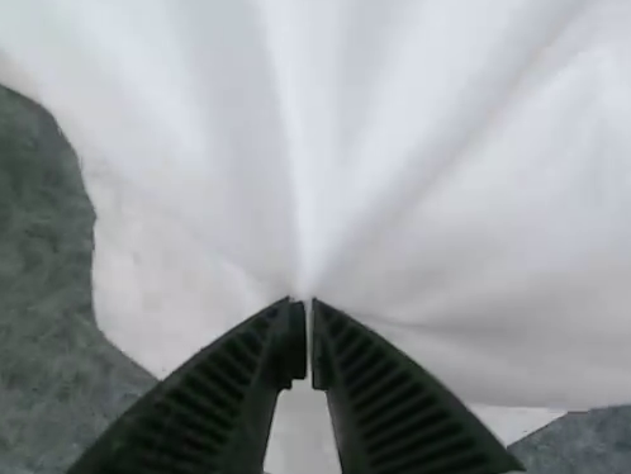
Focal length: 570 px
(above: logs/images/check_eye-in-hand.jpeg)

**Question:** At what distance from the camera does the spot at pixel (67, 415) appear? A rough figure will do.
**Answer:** The distance between the camera and the spot at pixel (67, 415) comes out to 167 mm.

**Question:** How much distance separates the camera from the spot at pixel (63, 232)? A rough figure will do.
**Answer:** The range from the camera to the spot at pixel (63, 232) is 141 mm.

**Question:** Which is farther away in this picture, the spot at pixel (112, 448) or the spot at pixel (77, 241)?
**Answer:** When the spot at pixel (112, 448) and the spot at pixel (77, 241) are compared by camera distance, the farther is the spot at pixel (77, 241).

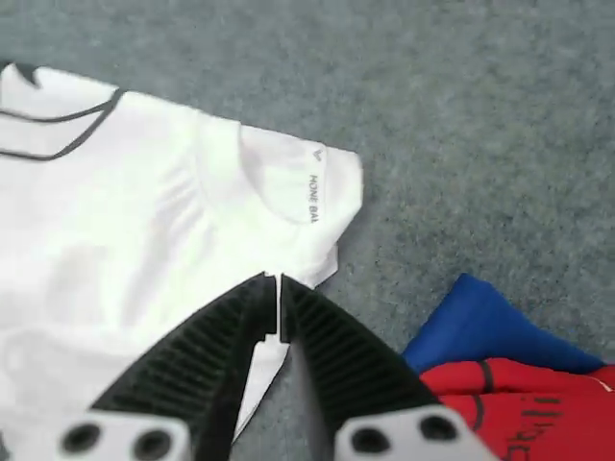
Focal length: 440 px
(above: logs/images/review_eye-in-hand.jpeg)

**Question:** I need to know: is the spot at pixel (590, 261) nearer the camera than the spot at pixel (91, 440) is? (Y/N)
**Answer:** N.

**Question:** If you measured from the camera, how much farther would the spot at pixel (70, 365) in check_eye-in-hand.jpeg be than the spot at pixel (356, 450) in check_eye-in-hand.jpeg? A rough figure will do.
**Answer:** The spot at pixel (70, 365) in check_eye-in-hand.jpeg is more remote from the camera than the spot at pixel (356, 450) in check_eye-in-hand.jpeg by 68 mm.

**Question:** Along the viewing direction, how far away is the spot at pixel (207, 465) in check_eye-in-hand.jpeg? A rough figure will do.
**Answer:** The spot at pixel (207, 465) in check_eye-in-hand.jpeg sits 85 mm from the camera.

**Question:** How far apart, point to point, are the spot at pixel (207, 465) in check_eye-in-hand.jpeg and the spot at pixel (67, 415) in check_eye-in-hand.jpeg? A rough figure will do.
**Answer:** The estimated distance from the spot at pixel (67, 415) in check_eye-in-hand.jpeg to the spot at pixel (207, 465) in check_eye-in-hand.jpeg is 99 mm.

